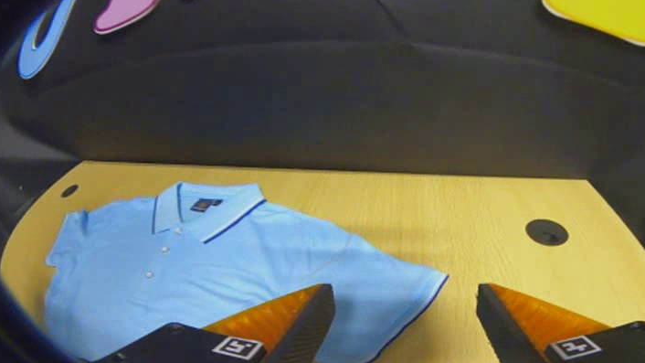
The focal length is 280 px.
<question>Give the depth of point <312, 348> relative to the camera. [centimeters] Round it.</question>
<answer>In this image, the depth of point <312, 348> is roughly 10 centimeters.</answer>
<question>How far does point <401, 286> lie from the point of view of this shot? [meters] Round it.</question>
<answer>The depth of point <401, 286> is 0.23 meters.</answer>
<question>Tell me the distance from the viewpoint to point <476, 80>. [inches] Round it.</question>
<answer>In this image, the depth of point <476, 80> is roughly 10 inches.</answer>
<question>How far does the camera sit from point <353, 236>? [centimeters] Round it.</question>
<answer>Measured from the camera, point <353, 236> is 30 centimeters away.</answer>
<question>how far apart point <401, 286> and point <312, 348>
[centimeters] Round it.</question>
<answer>Point <312, 348> lies at a distance from point <401, 286> of about 15 centimeters.</answer>
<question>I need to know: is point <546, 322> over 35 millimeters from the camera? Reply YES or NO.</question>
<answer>YES</answer>
